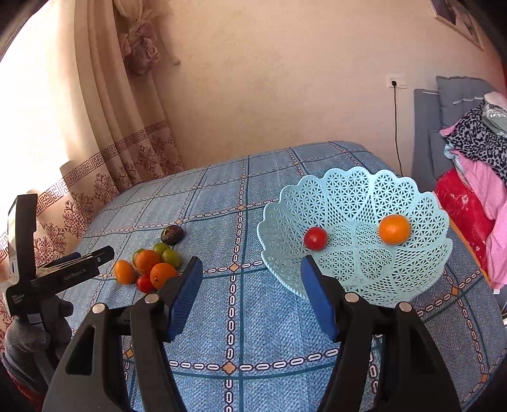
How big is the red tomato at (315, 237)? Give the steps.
Actual size ~ 2.8 cm
Edge pixels: (312, 250), (318, 227)
Size in the image = sqrt((318 - 312)**2 + (250 - 227)**2) = 24 px
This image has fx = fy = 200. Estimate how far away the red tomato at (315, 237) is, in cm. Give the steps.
Distance = focal length * actual size / size in the image = 200 * 2.8 / 24 = 23.3 cm
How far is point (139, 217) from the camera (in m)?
0.401
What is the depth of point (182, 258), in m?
0.278
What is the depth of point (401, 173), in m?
1.182
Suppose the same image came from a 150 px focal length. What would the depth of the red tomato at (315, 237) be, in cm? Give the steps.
Distance = focal length * actual size / size in the image = 150 * 2.8 / 24 = 17.5 cm
